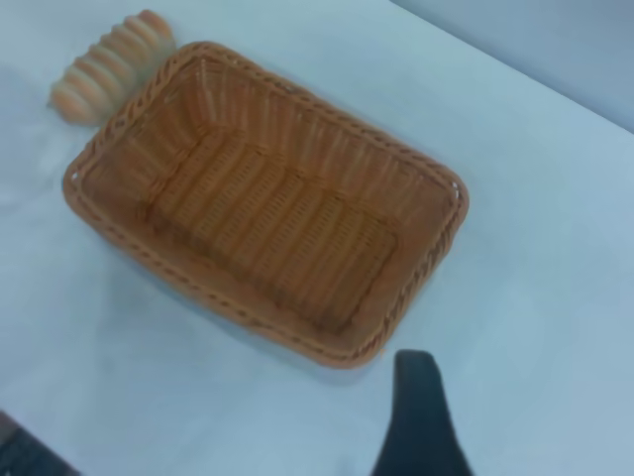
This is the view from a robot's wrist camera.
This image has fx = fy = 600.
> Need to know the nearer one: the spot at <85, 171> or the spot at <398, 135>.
The spot at <85, 171>
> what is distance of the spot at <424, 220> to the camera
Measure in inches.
20.9 in
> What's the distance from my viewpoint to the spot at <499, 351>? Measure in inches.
21.2 in
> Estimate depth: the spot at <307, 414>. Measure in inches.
20.3 in
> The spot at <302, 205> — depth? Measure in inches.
22.6 in
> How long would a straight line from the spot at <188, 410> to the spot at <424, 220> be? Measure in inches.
10.2 in
